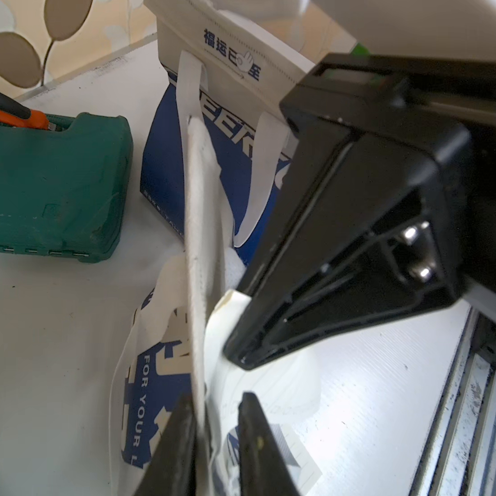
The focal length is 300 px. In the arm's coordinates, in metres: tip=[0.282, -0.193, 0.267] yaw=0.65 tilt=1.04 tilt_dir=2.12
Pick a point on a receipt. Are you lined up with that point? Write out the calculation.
Receipt: pixel (264, 384)
Where the gripper would land if lowered straight down: (215, 410)
Offset right in the picture ≈ 0.032 m
Offset up in the picture ≈ 0.014 m
Picture right, in the arm's axes = (cos(yaw), sin(yaw)) = (cos(0.65), sin(0.65)) = (0.796, 0.605)
Picture up, in the arm's axes = (-sin(yaw), cos(yaw)) = (-0.605, 0.796)
Move = offset right · picture right + offset up · picture up = 0.032 · (0.796, 0.605) + 0.014 · (-0.605, 0.796) = (0.017, 0.031) m
Target = tip + move = (0.282, -0.193) + (0.017, 0.031) = (0.299, -0.162) m
Distance to move = √(0.017² + 0.031²) = 0.035 m
Lined up (within 0.02 m)? 0.035 ≥ 0.02, so no
